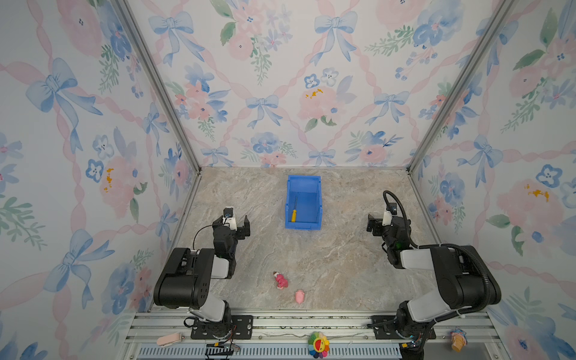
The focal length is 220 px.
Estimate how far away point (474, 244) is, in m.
0.837
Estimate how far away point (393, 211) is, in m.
0.806
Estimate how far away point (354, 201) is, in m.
1.097
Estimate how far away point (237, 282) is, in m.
0.852
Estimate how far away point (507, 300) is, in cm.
70.7
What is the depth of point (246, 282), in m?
0.854
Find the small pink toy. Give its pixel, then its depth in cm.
(300, 295), 80.5 cm
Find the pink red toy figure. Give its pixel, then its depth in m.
(282, 283), 0.819 m
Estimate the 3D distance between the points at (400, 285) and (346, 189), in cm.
48.4
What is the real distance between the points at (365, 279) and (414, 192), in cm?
54.4
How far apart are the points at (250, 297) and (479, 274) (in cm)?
68.4
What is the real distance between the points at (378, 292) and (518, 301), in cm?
39.4
